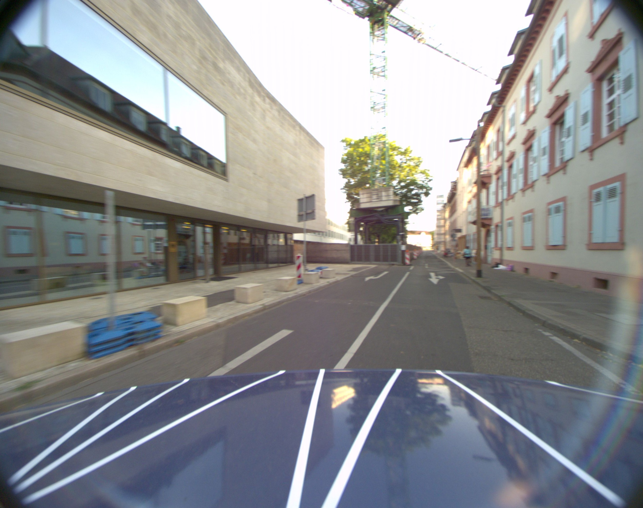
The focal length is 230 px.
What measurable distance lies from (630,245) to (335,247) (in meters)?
19.4

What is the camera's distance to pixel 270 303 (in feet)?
23.1

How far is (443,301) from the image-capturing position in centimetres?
716

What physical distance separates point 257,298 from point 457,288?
8.02m

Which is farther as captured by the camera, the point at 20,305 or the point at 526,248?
the point at 526,248

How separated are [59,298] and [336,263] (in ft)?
61.9

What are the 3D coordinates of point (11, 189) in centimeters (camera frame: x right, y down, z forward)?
(-692, -148, 502)

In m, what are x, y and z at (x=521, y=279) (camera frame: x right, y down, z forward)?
(9.33, 1.10, 10.62)

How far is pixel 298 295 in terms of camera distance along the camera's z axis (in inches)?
328

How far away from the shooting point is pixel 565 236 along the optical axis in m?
8.33

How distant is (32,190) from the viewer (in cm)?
507

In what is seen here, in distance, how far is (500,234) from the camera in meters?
15.5

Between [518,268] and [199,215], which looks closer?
[199,215]

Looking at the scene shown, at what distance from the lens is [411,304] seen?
22.0 feet

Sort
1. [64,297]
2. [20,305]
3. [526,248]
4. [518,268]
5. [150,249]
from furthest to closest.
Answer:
[150,249]
[518,268]
[526,248]
[64,297]
[20,305]

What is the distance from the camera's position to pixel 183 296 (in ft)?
25.7

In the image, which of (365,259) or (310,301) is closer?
(310,301)

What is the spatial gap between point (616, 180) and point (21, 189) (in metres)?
14.7

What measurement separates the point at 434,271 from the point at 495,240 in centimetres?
553

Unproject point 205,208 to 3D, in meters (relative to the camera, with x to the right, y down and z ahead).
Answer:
(-4.40, -1.79, 8.43)

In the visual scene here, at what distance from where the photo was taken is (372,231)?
145 feet

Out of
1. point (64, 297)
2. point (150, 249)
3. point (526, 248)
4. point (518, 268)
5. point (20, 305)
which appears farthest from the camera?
point (150, 249)

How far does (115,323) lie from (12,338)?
143 centimetres
